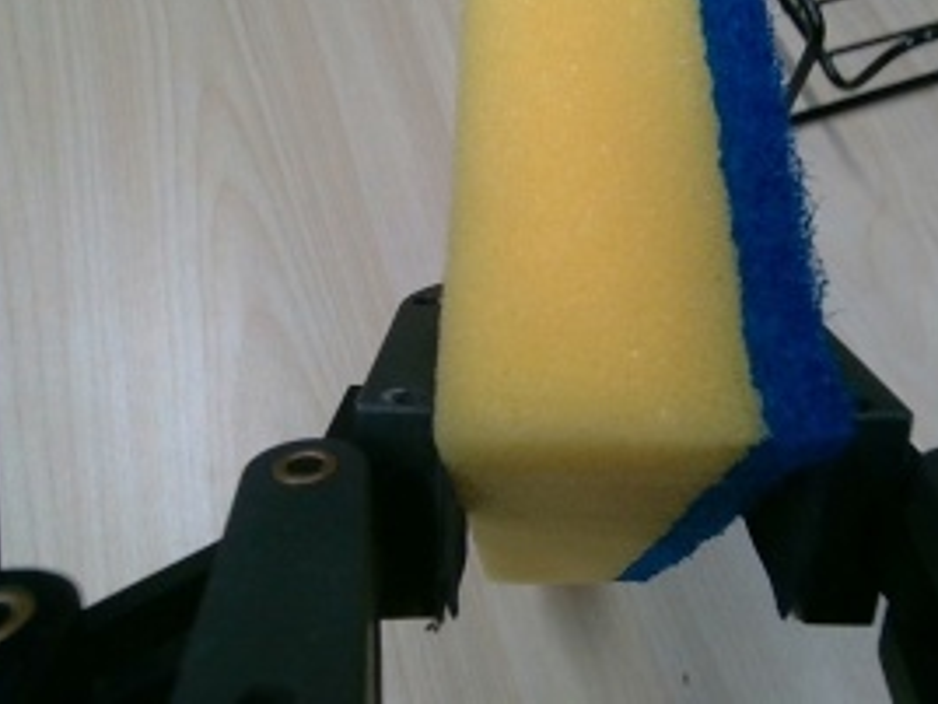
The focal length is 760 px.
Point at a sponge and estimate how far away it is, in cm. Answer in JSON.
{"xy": [642, 397], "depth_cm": 6.0}
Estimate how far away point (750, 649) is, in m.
0.17
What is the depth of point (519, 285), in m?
0.06
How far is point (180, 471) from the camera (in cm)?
19.0
